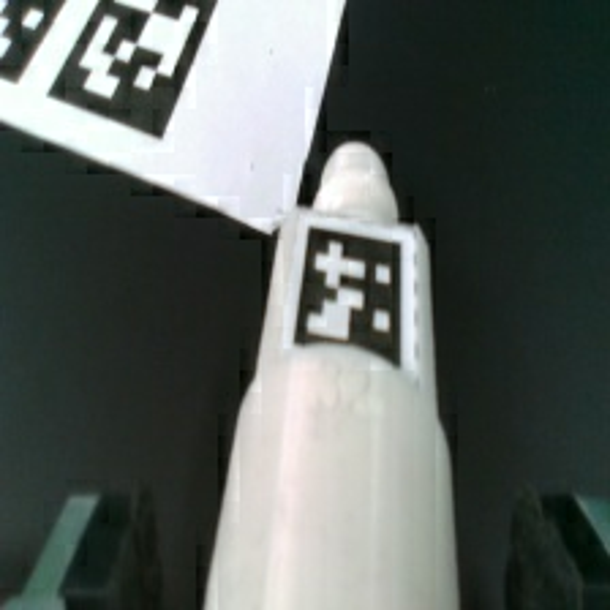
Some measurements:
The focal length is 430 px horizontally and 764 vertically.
Q: Tell me the distance from the viewpoint to the point at [439, 181]. Measure in mm. Reply in plain English.
A: It's 141 millimetres away.
Q: Quick one: depth of the point at [251, 352]? Measure in mm. Reply in plain English.
A: It's 121 millimetres away.
Q: is the point at [377, 472] further away than 40 millimetres from cam
True or false?
A: True.
Q: Depth of the point at [104, 96] from the viewer? Measure in mm. Reply in plain English.
A: Looks like 157 millimetres.
Q: Is the point at [142, 148] less than 77 millimetres from the camera? True or false?
A: False.
Q: depth from camera for the point at [453, 137]
Measure in mm. Reply in plain English.
A: 148 millimetres, roughly.
